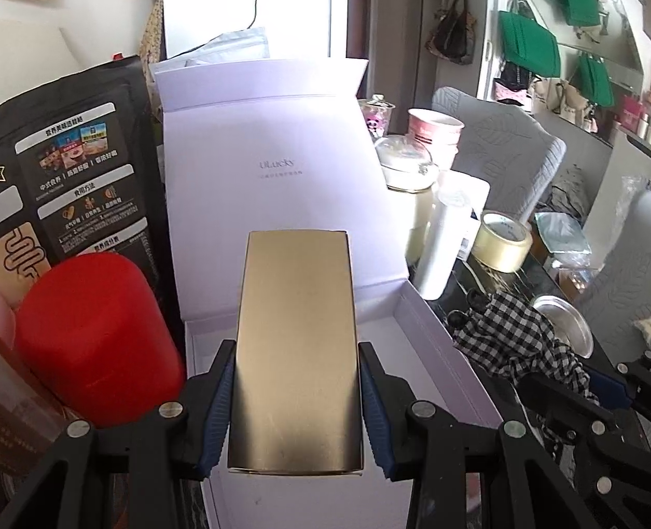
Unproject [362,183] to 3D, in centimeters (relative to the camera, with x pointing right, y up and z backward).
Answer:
(4.0, 8.4, -32.4)

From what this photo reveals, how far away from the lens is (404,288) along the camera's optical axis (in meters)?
0.327

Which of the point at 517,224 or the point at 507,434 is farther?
the point at 517,224

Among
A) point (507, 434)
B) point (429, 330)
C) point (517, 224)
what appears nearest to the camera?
point (507, 434)

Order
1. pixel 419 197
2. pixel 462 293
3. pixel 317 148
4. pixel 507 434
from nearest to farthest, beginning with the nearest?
pixel 507 434
pixel 317 148
pixel 419 197
pixel 462 293

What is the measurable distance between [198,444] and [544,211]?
6.660ft

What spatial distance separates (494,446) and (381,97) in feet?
2.565

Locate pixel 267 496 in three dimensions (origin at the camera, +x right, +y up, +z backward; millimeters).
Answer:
(-40, -181, -197)

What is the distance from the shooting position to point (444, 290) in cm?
40.1

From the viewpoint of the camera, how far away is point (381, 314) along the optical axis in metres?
0.345

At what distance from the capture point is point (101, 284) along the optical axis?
0.512 feet

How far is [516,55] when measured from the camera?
1216 mm

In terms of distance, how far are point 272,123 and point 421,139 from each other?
0.232 metres

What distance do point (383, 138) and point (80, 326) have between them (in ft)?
1.151

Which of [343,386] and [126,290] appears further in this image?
[126,290]

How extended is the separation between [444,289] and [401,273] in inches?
4.65

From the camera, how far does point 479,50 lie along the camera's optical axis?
1.442 metres

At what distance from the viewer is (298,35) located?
707 millimetres

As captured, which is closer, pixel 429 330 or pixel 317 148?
pixel 429 330

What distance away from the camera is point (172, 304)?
0.297 meters

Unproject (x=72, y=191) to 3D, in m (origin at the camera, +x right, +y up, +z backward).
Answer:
(-0.190, 0.057, -0.181)

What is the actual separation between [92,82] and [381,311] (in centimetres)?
35.1

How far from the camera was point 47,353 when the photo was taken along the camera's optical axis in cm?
11.7
